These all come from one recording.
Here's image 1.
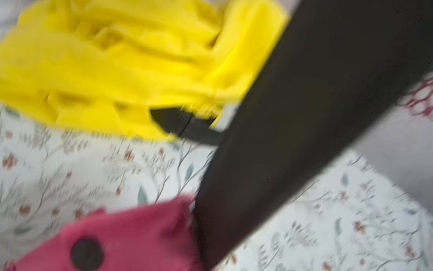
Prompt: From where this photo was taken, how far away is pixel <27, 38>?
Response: Its depth is about 31.4 cm.

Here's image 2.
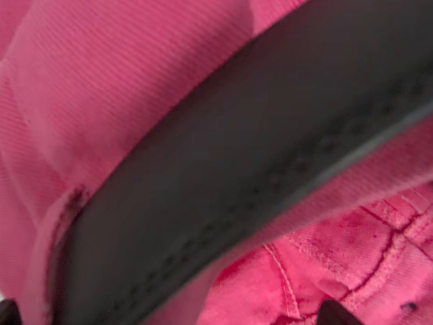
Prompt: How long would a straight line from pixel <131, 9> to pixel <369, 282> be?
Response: ~17.4 cm

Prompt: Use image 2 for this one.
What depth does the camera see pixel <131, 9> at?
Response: It's roughly 7.0 cm from the lens.

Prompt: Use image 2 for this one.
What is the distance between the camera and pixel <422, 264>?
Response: I'd estimate 17.7 cm.

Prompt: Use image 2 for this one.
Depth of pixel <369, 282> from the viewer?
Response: 18.0 cm from the camera.

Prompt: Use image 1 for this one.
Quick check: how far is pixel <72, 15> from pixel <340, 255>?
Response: It's about 45.6 cm.

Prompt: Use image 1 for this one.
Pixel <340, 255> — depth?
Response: Roughly 39.3 cm.

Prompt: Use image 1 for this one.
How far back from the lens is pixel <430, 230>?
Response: About 50.2 cm.

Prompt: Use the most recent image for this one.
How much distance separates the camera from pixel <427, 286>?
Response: Looks like 17.8 cm.

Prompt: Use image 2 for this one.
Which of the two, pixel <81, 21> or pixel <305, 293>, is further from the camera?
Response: It would be pixel <305, 293>.

